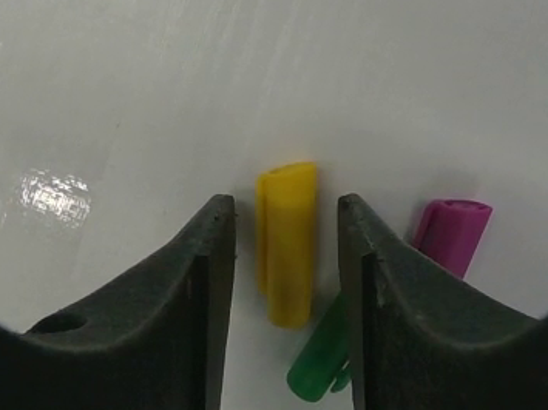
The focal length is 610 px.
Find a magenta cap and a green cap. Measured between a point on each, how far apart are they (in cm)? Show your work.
Magenta cap: pixel (453, 235), depth ≈ 14.6 cm
Green cap: pixel (318, 359), depth ≈ 15.6 cm
Difference in the image plane ≈ 4.7 cm
Depth difference = 15.6 - 14.6 = 1.0 cm
Straight-line distance = √(difference in the image plane² + depth difference²) = √(4.7² + 1.0²) = 4.8 cm
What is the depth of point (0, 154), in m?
0.151
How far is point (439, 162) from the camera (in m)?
0.151
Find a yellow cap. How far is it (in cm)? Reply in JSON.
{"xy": [287, 244], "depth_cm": 14.9}
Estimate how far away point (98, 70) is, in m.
0.146
